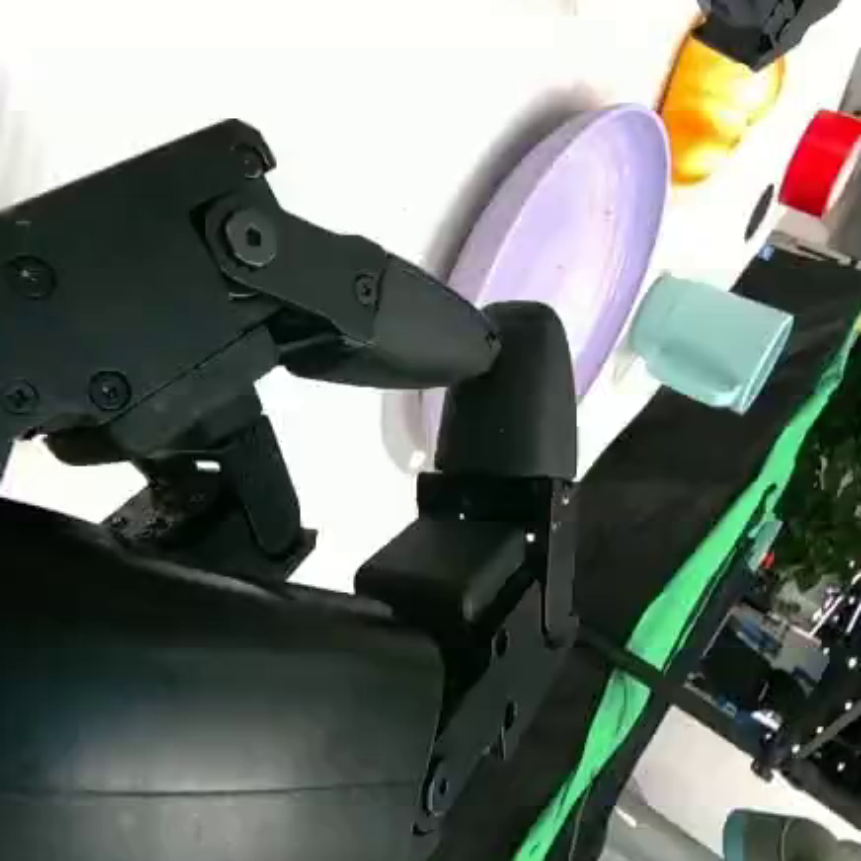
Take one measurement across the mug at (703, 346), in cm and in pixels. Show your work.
Physical span ≈ 8.2 cm
Edge pixels: (685, 395), (724, 291)
Span in pixels = √((724 − 685)² + (395 − 291)²) = 111 px
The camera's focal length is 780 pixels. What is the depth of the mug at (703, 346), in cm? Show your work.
Distance from the camera = focal length × physical span ÷ span in pixels = 780 × 8.2 ÷ 111 = 57.6 cm
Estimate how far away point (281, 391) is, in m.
0.27
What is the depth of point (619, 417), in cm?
65.7
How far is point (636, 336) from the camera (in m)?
0.56
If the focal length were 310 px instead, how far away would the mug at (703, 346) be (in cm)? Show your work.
Distance from the camera = focal length × physical span ÷ span in pixels = 310 × 8.2 ÷ 111 = 22.9 cm
